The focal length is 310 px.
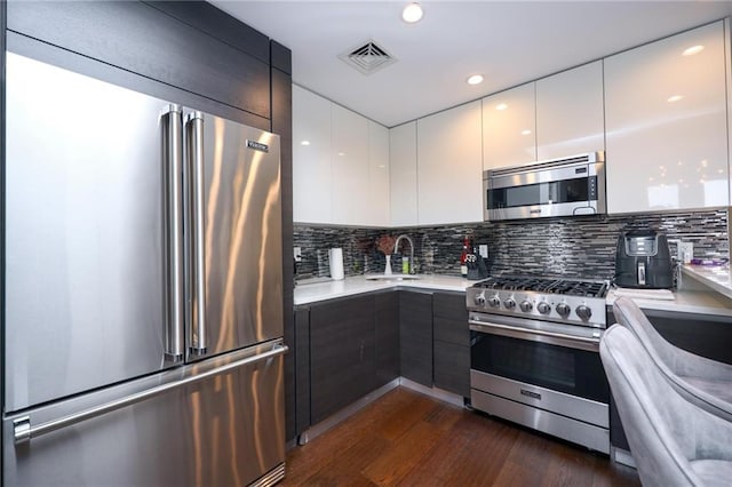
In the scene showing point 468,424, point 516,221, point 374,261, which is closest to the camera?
point 468,424

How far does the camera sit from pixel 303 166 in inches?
87.3

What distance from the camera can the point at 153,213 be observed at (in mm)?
1180

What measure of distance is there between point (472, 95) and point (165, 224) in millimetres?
2293

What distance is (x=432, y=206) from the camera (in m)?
2.74

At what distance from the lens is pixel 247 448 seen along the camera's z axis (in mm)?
1439

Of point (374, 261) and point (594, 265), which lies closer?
point (594, 265)

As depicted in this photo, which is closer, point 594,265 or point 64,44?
point 64,44

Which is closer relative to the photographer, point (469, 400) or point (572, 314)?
point (572, 314)

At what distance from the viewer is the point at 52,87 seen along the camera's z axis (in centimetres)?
97

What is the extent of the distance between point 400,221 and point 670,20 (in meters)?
2.07

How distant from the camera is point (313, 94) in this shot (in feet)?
7.63

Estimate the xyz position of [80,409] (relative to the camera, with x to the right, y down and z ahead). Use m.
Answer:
(-0.92, 0.54, 1.00)

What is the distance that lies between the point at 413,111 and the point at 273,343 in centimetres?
219

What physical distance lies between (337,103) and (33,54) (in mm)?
1810

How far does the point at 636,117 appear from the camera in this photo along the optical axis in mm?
1851

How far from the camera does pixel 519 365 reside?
1989 mm

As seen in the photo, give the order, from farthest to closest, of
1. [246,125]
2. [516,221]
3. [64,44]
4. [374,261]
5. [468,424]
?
[374,261], [516,221], [468,424], [246,125], [64,44]

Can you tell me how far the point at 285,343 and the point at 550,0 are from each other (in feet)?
7.12

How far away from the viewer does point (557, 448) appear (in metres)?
1.80

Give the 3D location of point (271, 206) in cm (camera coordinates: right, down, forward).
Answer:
(-47, -19, 156)

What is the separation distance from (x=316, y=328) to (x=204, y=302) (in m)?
0.77

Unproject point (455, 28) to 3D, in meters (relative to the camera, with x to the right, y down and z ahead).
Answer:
(0.48, -1.15, 1.66)
